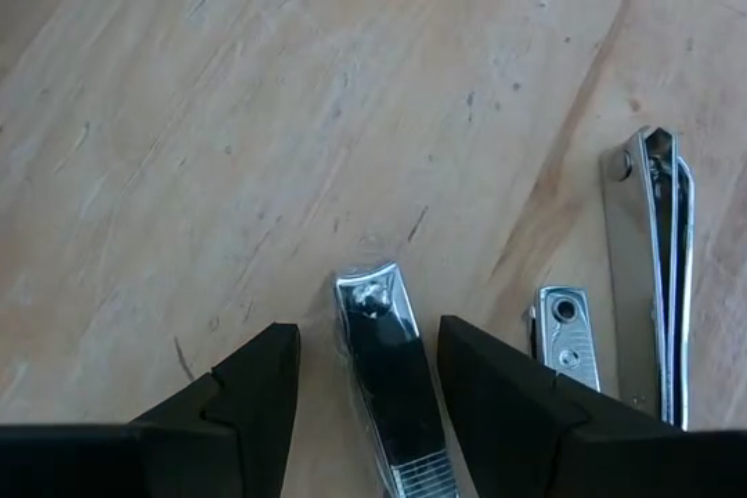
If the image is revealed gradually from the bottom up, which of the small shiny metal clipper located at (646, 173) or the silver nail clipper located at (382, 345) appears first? The silver nail clipper.
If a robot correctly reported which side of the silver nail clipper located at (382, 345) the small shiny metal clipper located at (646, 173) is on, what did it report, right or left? Right.
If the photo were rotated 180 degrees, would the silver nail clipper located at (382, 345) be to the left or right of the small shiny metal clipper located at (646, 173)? Right.
